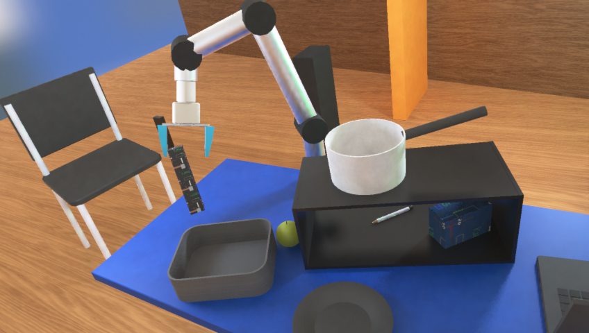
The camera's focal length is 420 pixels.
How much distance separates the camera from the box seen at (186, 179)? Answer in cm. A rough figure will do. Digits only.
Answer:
110
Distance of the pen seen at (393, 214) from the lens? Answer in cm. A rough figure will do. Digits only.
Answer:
106
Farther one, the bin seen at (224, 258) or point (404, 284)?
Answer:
bin seen at (224, 258)
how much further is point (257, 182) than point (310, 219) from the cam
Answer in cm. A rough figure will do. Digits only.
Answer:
29
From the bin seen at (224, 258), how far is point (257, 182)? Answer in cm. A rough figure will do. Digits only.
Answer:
34
